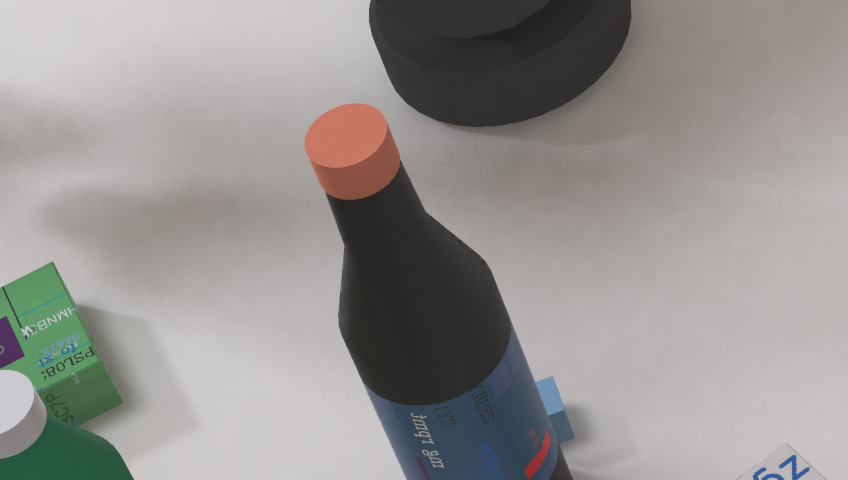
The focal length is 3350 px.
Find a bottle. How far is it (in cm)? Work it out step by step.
Pixel: (426, 320)
Edge pixels: (343, 337), (493, 277)
Size in pixels = sqrt((493 - 343)^2 + (337 - 277)^2) = 162 px
Real size ≈ 5.9 cm
Distance from the camera = focal length * real size / size in pixels = 3350 * 5.9 / 162 = 122.0 cm
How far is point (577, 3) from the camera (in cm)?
146.1
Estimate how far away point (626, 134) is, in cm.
145.1
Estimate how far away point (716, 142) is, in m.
1.43
